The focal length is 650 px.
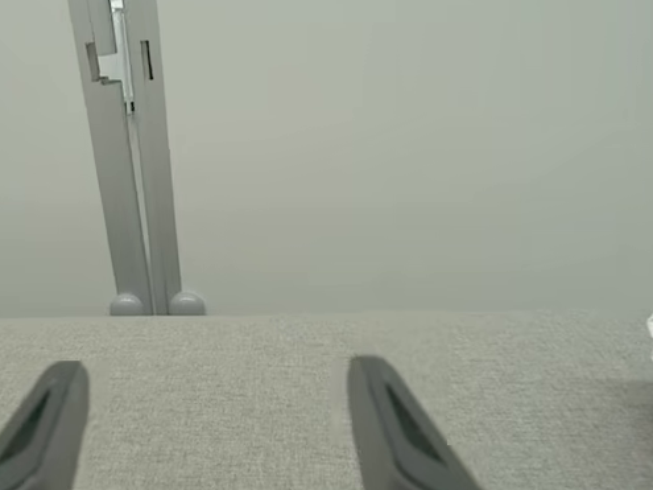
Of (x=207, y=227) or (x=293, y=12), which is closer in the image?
(x=293, y=12)

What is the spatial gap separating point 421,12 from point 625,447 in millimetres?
435

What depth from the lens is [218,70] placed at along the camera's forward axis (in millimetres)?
626

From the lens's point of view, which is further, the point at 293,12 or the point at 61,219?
the point at 61,219

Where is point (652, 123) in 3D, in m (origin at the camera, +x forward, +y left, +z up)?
(0.670, -0.290, 0.107)

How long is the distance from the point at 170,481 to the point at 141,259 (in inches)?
18.56

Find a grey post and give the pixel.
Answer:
(128, 91)

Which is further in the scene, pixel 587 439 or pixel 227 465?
pixel 587 439

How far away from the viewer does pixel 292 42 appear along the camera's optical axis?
2.039ft

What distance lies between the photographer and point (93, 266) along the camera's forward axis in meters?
0.690

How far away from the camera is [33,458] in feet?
0.247

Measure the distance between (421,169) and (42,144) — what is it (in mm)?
378

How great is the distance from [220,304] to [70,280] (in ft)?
0.565

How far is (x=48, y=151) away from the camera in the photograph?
641mm

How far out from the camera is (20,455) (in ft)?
0.254

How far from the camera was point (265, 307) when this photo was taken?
2.380 ft

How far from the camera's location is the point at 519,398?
12.93 inches

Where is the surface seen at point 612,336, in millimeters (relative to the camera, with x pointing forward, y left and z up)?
(395, -157, -52)
